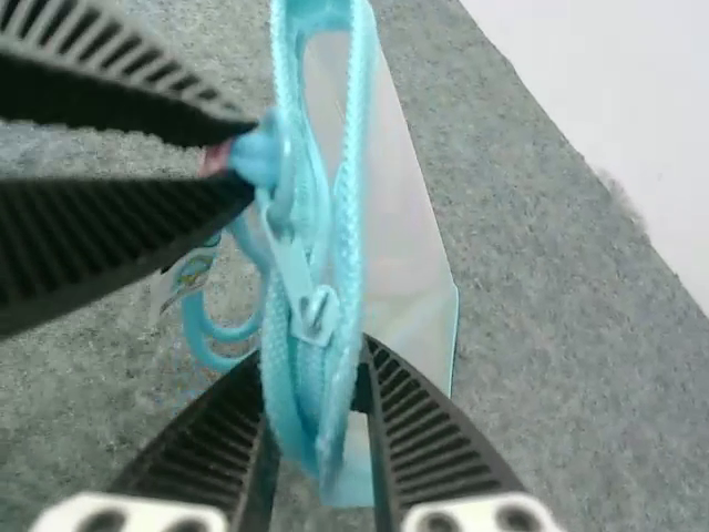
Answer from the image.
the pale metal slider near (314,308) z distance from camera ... 104mm.
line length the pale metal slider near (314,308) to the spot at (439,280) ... 211mm.
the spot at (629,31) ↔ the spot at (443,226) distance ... 216mm.
